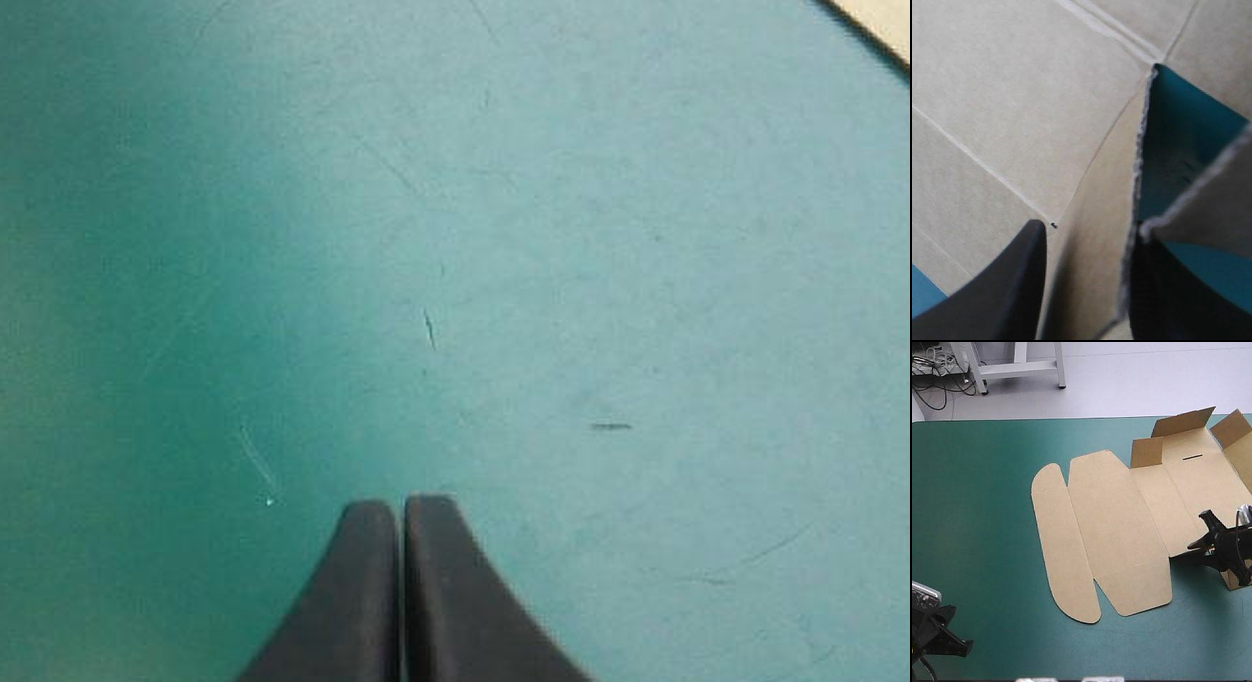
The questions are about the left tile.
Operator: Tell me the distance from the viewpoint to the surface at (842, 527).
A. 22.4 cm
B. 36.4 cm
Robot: A
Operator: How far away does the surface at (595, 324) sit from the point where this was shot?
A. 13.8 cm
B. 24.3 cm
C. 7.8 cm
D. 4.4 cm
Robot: B
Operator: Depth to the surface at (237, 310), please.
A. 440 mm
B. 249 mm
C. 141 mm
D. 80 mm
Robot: B
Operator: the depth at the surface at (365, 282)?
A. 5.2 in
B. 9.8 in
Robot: B
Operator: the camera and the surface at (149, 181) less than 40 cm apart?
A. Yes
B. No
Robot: A
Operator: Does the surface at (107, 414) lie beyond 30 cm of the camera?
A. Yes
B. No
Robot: B
